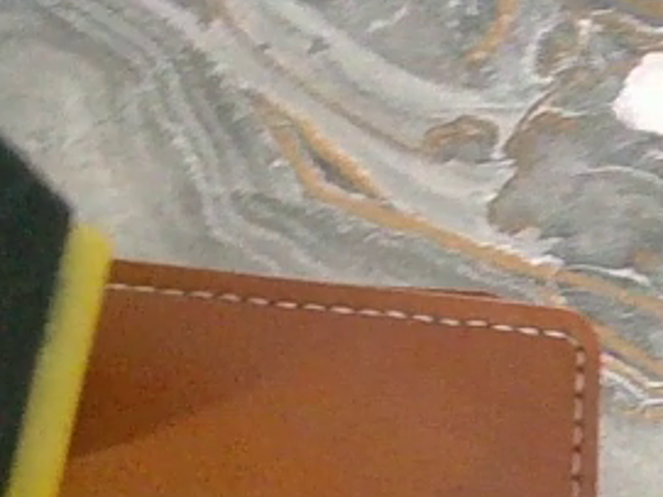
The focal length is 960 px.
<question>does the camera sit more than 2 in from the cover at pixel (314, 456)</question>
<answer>yes</answer>
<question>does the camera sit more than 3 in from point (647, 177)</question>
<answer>yes</answer>
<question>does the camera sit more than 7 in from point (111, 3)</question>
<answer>no</answer>
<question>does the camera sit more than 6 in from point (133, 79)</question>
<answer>no</answer>
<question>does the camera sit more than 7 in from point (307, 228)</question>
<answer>no</answer>
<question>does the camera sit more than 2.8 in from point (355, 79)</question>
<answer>yes</answer>
